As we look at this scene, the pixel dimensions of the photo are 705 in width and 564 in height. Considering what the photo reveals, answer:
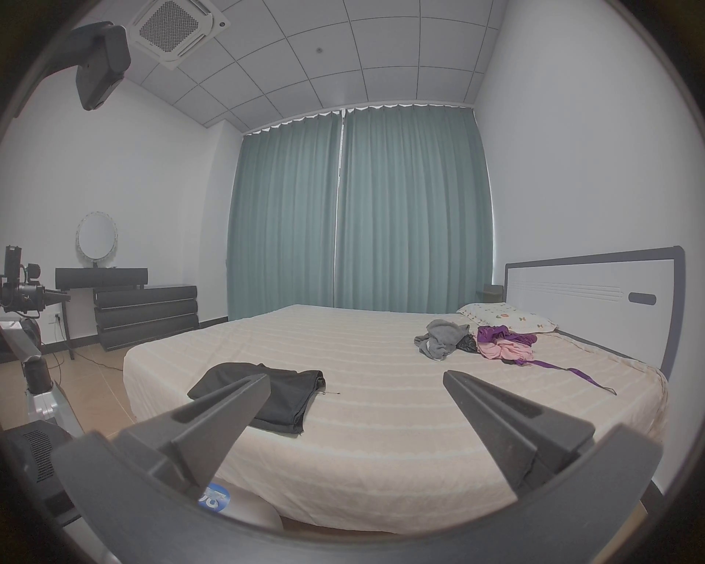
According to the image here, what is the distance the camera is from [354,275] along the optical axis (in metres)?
2.004

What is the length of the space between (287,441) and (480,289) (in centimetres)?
209.6

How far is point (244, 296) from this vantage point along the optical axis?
233.4 centimetres

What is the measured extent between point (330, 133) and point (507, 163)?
200.1cm

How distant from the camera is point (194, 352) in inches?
22.00

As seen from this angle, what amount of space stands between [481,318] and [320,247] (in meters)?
1.676

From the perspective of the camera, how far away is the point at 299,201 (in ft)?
6.948

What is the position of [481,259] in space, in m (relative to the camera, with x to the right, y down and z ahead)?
(1.340, -0.229, 1.739)

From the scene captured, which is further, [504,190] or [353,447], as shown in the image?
[504,190]

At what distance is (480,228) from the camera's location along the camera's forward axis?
171.8 centimetres

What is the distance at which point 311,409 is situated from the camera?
380 millimetres

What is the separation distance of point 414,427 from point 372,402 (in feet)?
0.396

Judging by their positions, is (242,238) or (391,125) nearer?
(391,125)

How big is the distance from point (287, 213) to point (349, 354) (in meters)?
1.974

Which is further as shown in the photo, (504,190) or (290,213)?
(290,213)

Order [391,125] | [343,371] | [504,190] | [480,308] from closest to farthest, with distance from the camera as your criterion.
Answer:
[343,371] → [480,308] → [504,190] → [391,125]

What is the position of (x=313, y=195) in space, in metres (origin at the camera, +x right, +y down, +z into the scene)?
(-0.447, -0.997, 2.075)

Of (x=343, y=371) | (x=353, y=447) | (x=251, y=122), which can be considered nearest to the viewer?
(x=353, y=447)

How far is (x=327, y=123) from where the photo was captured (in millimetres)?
2015

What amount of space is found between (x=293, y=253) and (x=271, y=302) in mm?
681

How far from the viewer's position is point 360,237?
77.82 inches

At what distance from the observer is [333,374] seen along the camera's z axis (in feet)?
1.812

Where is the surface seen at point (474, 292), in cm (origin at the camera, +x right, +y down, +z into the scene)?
(128.4, 10.6, 178.0)
